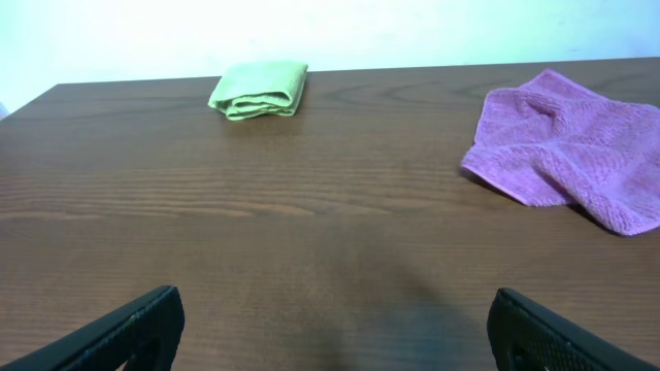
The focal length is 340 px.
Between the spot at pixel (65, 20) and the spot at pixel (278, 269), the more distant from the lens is the spot at pixel (65, 20).
